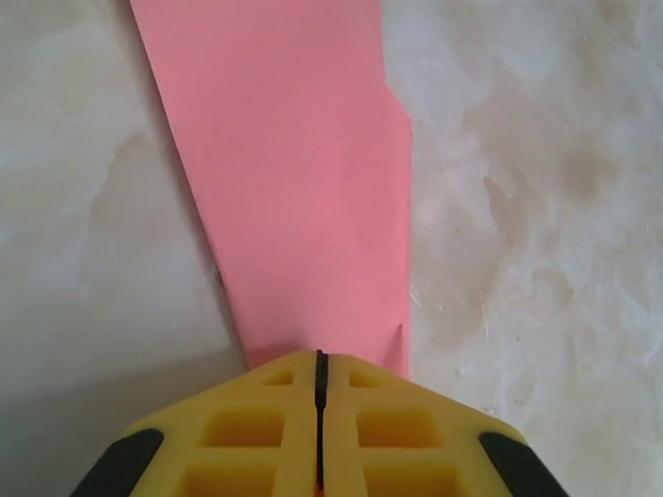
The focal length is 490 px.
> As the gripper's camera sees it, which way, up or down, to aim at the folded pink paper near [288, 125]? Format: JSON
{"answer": "up"}
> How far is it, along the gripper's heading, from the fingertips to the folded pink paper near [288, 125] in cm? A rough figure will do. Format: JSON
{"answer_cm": 3}
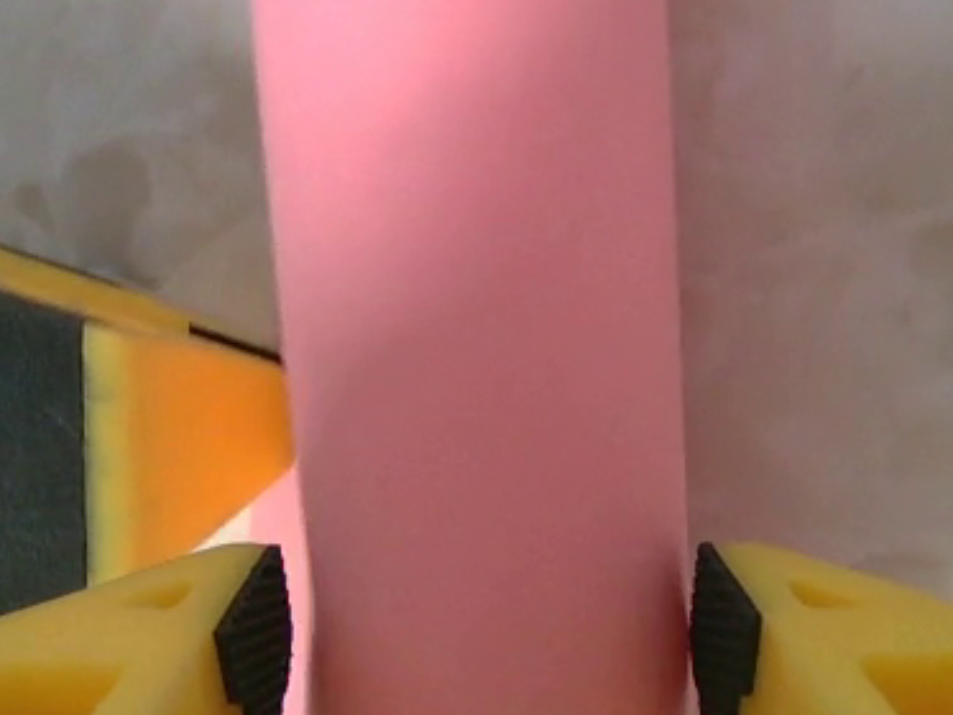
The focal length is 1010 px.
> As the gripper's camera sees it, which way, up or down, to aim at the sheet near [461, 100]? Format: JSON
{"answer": "up"}
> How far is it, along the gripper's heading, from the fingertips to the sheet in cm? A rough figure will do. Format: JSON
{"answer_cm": 1}
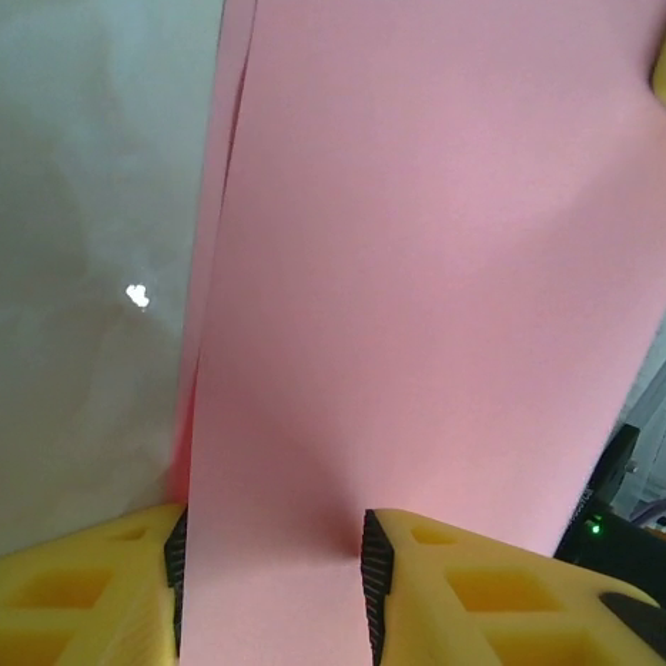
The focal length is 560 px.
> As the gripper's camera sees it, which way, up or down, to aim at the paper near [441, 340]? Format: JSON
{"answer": "up"}
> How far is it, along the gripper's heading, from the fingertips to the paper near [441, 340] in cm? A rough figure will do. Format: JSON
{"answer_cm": 3}
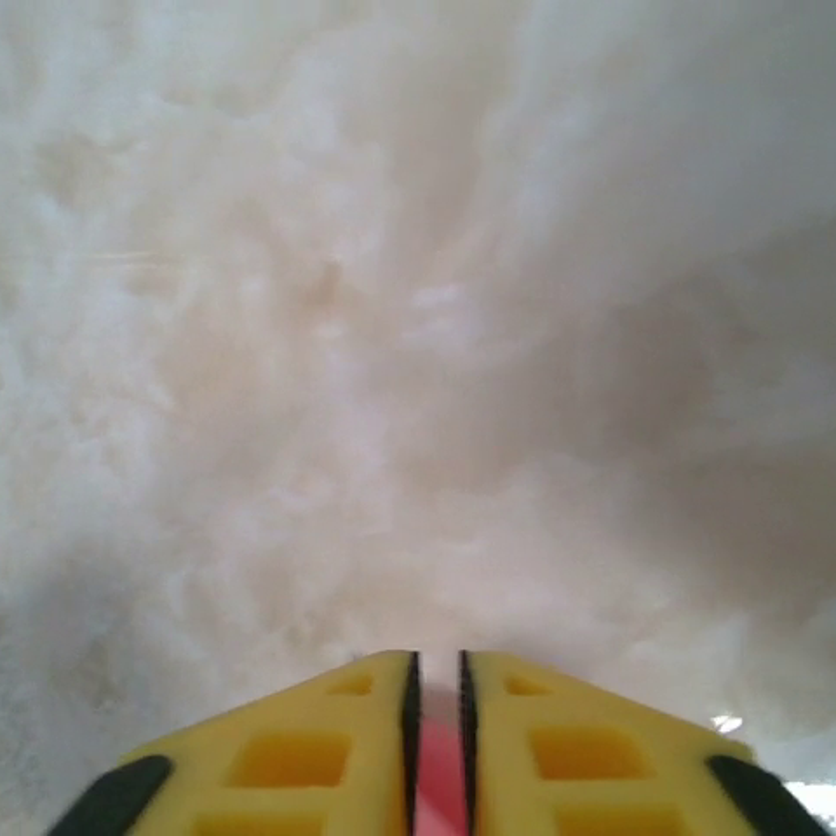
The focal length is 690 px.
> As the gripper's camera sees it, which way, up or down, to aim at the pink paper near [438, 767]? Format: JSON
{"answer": "down"}
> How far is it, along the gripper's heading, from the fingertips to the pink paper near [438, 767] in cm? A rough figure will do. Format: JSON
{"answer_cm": 3}
